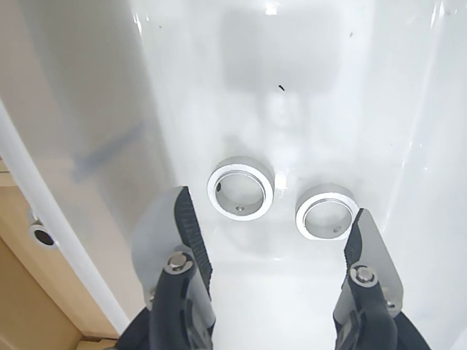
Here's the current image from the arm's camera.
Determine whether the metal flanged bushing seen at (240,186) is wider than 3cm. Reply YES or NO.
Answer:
YES
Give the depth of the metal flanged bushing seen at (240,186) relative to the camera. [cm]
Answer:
approximately 19.5cm
